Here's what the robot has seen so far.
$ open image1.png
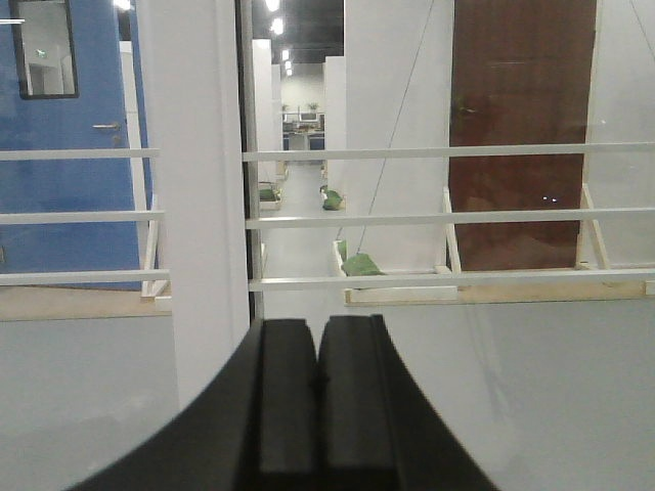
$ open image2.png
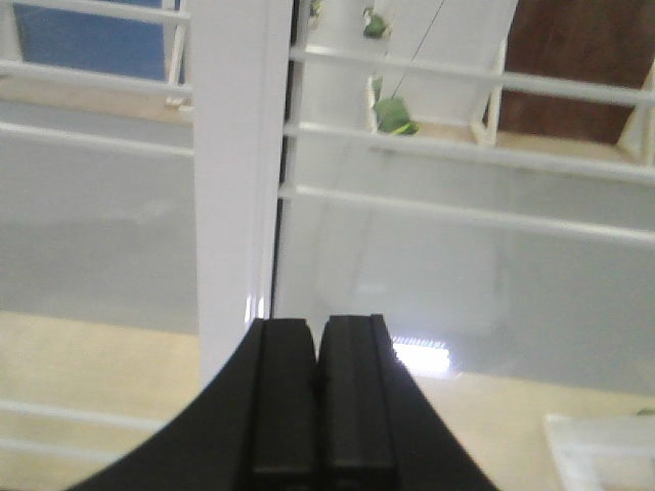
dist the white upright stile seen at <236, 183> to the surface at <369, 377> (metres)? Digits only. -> 0.396
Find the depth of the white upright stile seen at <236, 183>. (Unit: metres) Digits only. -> 0.473
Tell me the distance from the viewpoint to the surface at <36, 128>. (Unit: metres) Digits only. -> 0.482
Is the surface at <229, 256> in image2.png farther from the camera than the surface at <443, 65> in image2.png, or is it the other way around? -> surface at <229, 256> in image2.png
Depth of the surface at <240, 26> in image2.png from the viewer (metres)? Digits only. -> 0.399
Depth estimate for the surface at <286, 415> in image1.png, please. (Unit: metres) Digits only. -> 0.080
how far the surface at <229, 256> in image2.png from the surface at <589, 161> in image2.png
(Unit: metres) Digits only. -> 0.342
